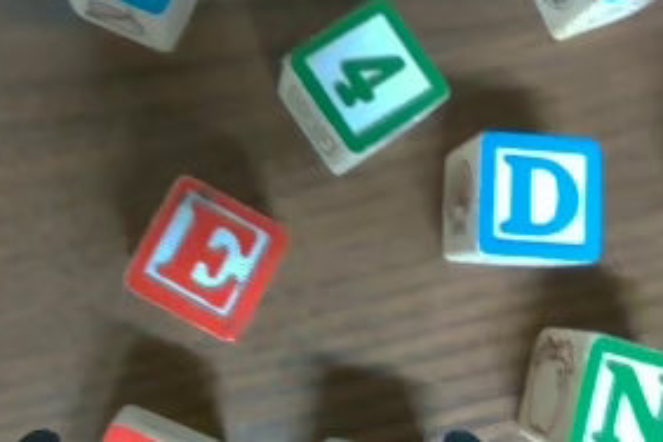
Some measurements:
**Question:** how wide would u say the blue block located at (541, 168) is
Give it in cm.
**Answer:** 3.0 centimeters

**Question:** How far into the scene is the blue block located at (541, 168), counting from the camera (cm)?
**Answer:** 18.4 centimeters

